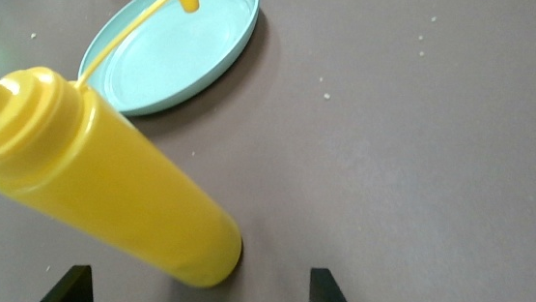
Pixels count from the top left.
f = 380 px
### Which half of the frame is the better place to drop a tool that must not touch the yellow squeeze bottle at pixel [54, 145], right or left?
right

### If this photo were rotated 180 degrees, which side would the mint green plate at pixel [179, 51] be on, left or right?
right

